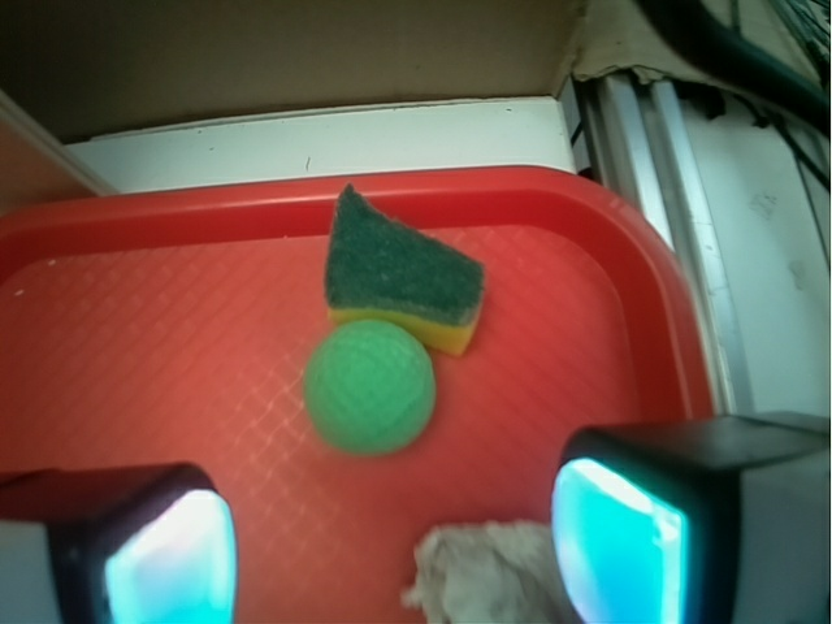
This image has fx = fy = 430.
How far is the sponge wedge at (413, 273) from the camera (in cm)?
13.7
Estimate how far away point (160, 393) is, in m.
0.162
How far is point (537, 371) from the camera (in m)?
0.159
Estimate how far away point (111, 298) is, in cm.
17.1
